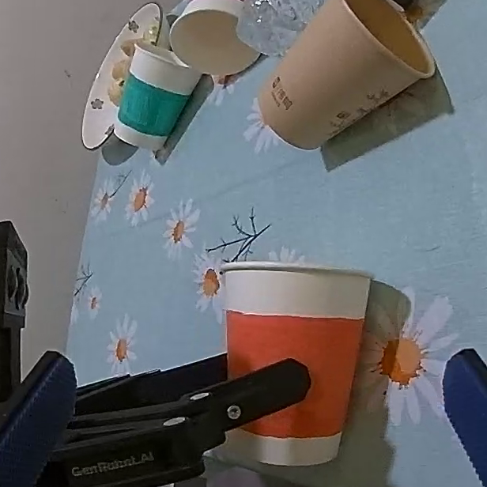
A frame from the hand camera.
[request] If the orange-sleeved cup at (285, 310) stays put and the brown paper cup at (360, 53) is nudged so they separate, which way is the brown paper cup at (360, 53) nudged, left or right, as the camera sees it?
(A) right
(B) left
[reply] (A) right
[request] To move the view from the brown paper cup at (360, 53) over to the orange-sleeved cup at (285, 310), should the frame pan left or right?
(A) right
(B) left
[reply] (B) left
